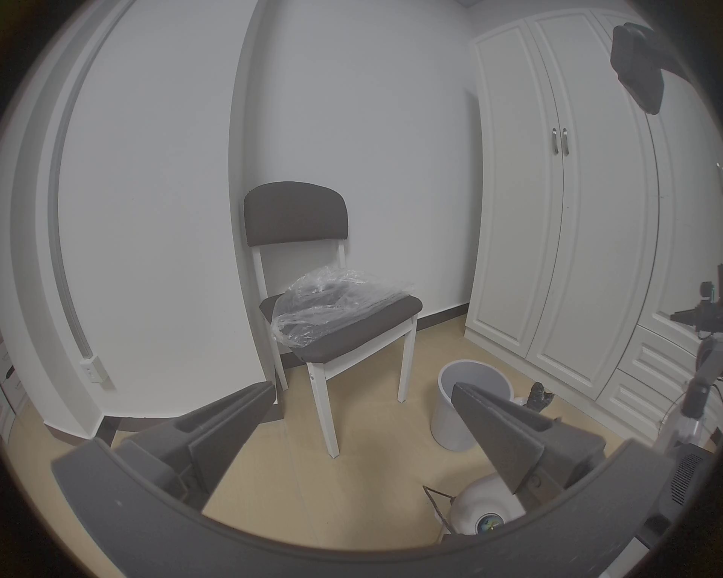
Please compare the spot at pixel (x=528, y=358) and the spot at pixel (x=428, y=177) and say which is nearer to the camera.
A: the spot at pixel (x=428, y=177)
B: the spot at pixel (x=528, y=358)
B

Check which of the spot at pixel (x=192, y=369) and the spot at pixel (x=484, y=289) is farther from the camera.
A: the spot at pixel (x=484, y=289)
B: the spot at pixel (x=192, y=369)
A

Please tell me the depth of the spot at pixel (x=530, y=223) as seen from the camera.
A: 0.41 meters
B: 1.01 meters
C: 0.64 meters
C

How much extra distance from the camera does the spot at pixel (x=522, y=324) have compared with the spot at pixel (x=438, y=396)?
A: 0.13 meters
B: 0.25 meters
B

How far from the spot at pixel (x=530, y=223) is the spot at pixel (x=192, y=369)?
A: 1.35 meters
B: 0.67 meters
A

